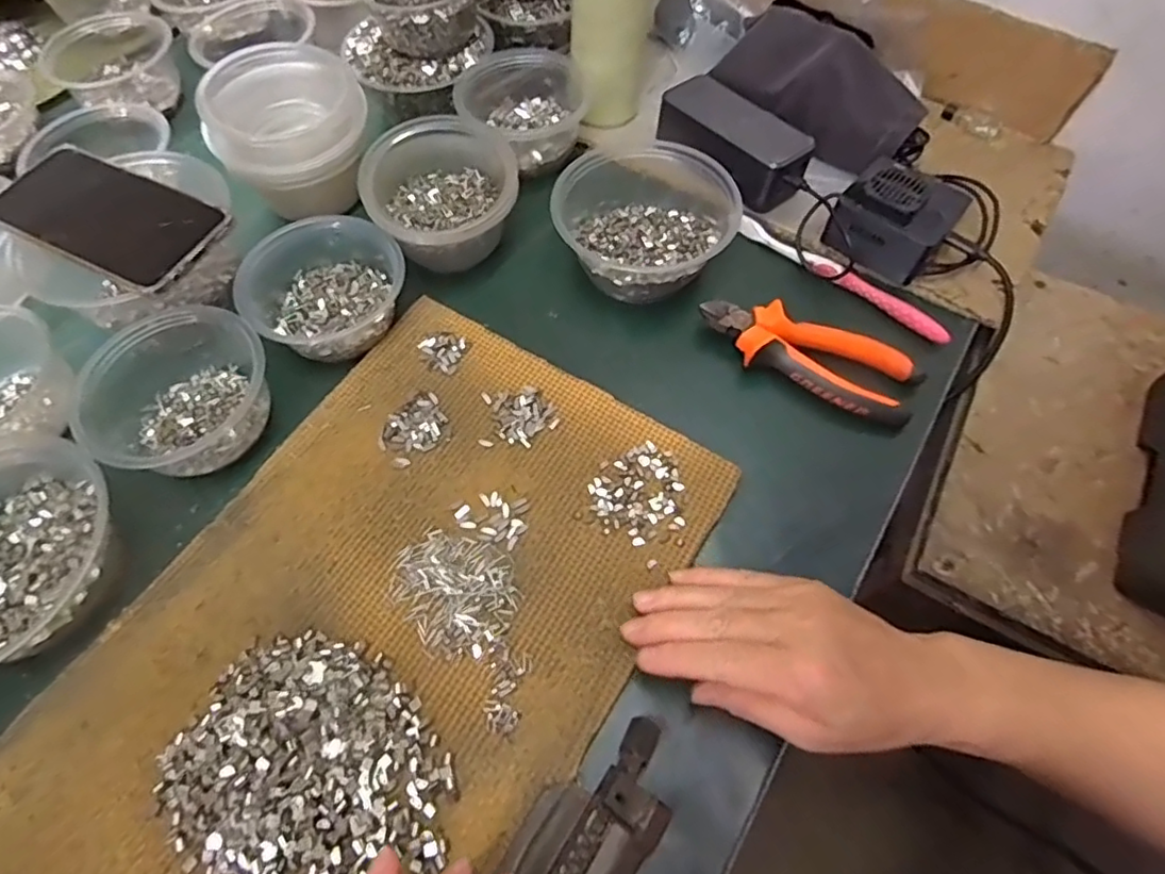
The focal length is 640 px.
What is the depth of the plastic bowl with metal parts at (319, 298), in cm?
46.9
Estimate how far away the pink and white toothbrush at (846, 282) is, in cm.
49.9
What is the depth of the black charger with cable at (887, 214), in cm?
49.5
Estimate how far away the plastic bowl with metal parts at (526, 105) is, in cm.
57.1
